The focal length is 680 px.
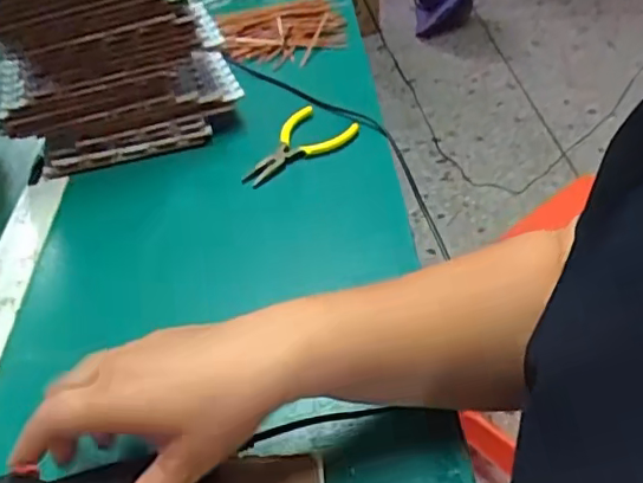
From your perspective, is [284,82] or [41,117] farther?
[284,82]

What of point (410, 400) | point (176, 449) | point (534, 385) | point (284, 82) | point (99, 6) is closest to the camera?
point (534, 385)

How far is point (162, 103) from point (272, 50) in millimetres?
228

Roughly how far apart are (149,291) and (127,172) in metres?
0.13

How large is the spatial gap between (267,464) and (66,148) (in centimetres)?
39.0

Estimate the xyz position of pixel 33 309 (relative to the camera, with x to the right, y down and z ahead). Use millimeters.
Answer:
(-280, 66, 660)

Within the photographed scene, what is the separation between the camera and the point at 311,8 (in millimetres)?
837

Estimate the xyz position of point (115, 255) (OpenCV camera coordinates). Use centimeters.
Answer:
(-19.7, 1.3, 64.9)

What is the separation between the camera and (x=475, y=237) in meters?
1.76

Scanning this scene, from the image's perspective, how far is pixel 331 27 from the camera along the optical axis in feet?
2.73

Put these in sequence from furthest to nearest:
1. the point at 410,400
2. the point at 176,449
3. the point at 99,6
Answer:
the point at 99,6, the point at 410,400, the point at 176,449

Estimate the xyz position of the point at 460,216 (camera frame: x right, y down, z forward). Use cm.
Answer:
(37.5, -6.9, 183.1)

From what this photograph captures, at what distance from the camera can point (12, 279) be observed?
1.737ft

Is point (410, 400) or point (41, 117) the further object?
point (41, 117)

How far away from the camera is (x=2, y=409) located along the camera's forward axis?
1.401 ft

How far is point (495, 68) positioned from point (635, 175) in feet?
8.17

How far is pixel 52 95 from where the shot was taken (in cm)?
60.5

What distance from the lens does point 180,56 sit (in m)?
0.62

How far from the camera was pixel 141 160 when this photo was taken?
65.0 cm

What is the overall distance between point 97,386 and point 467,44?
2.55 meters

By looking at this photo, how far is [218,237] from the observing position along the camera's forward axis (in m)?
0.67

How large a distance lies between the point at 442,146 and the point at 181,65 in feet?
5.12

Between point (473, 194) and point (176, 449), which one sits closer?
point (176, 449)
